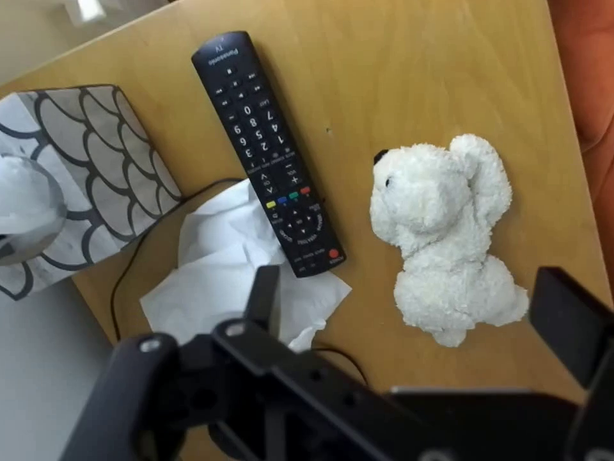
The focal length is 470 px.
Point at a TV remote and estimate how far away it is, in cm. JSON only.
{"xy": [225, 58], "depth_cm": 36.5}
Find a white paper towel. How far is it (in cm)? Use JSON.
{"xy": [228, 242], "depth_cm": 40.0}
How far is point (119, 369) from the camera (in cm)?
9.9
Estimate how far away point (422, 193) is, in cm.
34.4
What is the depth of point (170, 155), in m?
0.42
